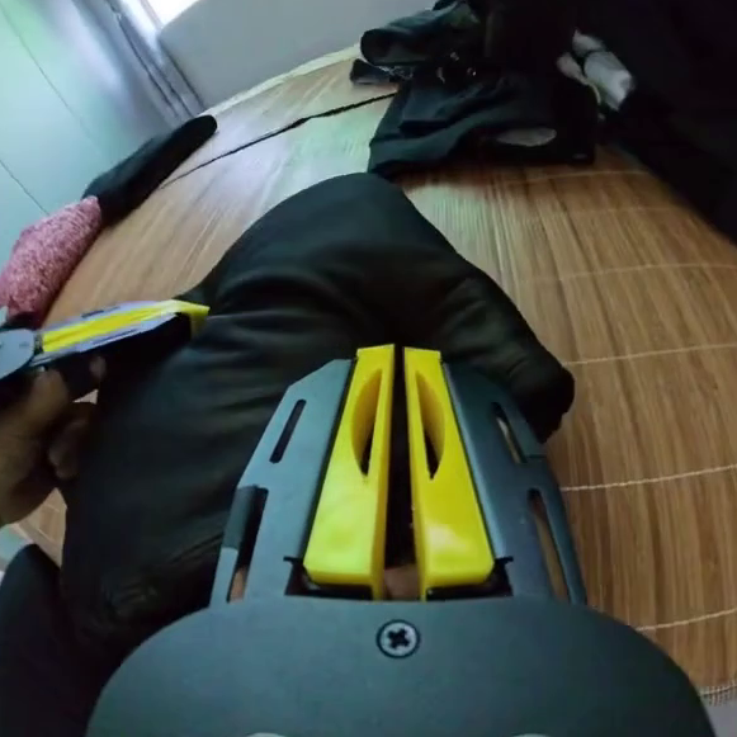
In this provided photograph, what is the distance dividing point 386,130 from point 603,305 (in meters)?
0.447

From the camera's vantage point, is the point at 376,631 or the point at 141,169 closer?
the point at 376,631

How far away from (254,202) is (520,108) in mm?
423

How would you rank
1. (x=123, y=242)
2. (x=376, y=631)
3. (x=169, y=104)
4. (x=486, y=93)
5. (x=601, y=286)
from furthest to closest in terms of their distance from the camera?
(x=169, y=104) → (x=123, y=242) → (x=486, y=93) → (x=601, y=286) → (x=376, y=631)

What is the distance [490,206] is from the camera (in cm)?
33.9

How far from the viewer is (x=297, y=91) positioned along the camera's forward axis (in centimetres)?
95.9

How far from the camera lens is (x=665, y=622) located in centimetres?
11.5

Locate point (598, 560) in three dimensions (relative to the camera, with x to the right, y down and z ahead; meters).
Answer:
(0.123, 0.105, 0.151)

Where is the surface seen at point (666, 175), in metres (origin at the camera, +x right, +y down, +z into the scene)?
(0.316, -0.212, 0.265)

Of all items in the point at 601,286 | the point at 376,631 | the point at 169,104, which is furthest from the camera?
the point at 169,104

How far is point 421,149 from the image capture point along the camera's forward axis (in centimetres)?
40.7

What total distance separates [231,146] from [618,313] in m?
0.999

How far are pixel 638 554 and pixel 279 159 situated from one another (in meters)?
0.764

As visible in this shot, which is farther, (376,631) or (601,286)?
(601,286)

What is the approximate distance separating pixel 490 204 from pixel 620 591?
14.10 inches

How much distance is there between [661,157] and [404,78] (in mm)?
600

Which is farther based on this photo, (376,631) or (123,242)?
(123,242)

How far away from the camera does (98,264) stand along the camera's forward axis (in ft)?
2.621

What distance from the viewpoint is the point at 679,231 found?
0.770ft

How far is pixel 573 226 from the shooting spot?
0.282 m

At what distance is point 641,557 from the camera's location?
14.0 cm

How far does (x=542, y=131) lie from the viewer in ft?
1.065

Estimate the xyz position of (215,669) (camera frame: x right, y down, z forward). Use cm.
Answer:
(-2.5, 4.6, 4.1)
